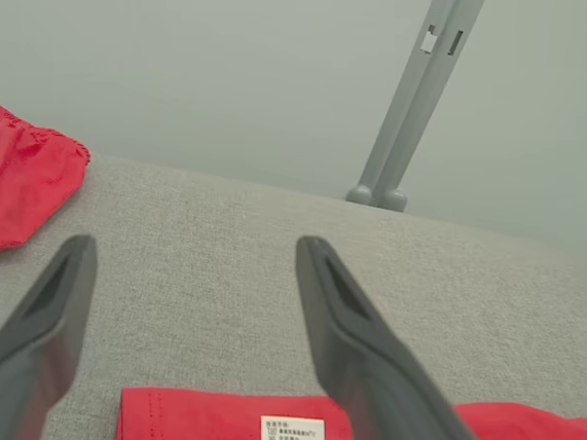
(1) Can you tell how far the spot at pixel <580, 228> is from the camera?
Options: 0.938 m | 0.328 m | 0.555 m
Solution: 0.938 m
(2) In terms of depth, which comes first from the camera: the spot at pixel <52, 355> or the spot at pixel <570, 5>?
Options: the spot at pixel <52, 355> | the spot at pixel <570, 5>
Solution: the spot at pixel <52, 355>
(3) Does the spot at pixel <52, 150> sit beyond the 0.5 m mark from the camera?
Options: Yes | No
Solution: No
